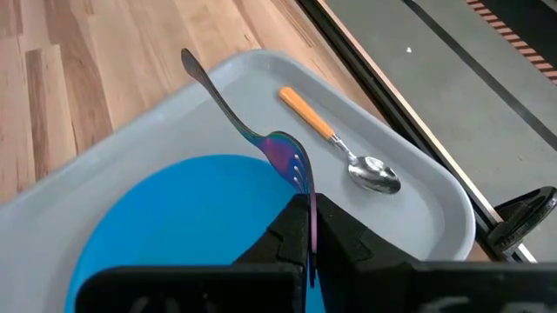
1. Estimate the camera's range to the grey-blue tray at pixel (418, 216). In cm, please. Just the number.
30.7
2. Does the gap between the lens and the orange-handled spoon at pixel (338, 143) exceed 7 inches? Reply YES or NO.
YES
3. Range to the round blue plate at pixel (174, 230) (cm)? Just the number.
28.9
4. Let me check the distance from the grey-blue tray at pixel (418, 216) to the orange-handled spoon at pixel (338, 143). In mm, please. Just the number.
120
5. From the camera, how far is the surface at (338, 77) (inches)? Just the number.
15.6
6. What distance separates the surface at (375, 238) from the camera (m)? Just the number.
0.070
